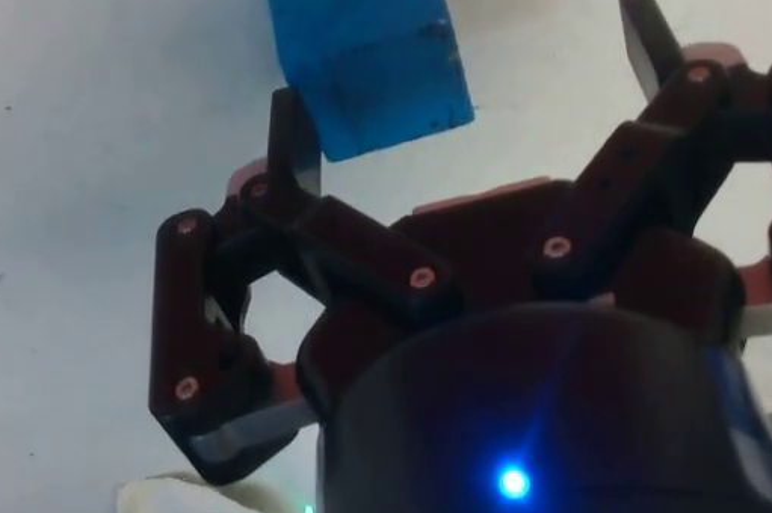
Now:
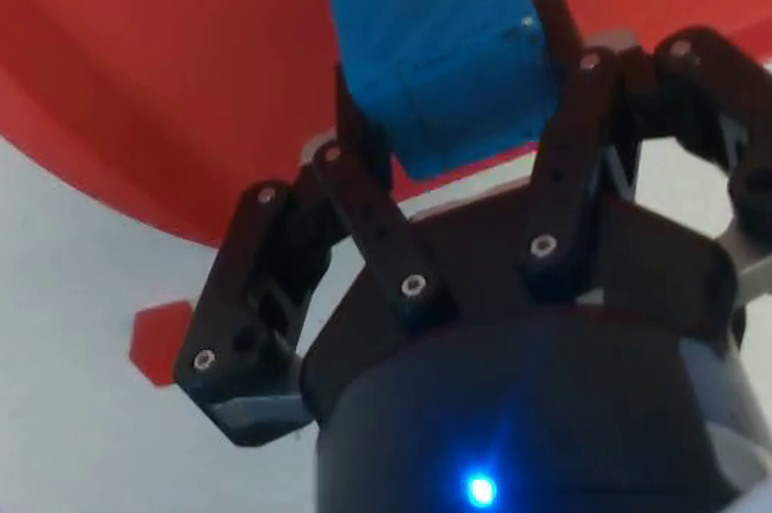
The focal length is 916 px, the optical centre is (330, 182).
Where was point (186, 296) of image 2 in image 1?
out of view
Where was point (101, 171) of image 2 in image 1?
out of view
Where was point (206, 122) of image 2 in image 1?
out of view
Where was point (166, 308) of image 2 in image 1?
out of view
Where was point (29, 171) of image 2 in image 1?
out of view
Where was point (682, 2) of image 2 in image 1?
out of view
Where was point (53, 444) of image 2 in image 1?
out of view
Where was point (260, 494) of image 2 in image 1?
out of view
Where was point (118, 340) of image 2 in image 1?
out of view
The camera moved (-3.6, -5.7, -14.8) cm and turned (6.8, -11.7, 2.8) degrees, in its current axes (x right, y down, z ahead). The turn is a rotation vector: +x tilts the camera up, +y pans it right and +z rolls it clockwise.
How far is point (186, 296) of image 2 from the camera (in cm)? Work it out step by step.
Same point in image 1: out of view, so can't triangulate
Depth by eye ~ 46.3 cm
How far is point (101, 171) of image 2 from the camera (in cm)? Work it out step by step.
Same point in image 1: out of view, so can't triangulate
Depth by eye ~ 35.0 cm
